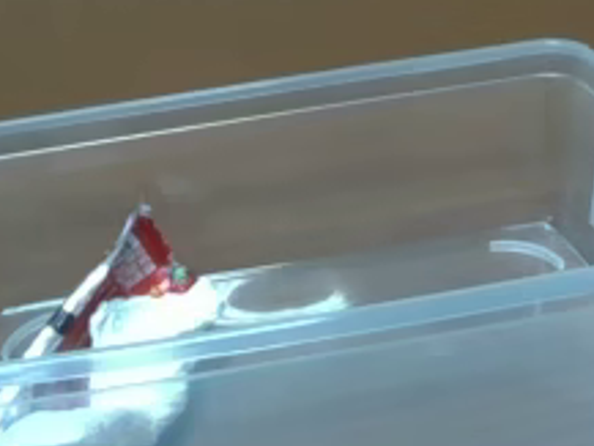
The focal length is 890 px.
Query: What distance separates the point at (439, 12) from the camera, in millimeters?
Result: The depth is 615 mm.
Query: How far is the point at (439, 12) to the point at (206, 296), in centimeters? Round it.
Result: It's about 32 cm.
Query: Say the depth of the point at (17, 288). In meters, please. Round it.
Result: It's 0.44 m away.
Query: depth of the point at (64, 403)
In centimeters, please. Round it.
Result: The depth is 26 cm.
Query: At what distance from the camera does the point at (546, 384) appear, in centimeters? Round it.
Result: It's about 29 cm away.
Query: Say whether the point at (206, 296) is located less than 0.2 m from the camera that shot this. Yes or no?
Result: No
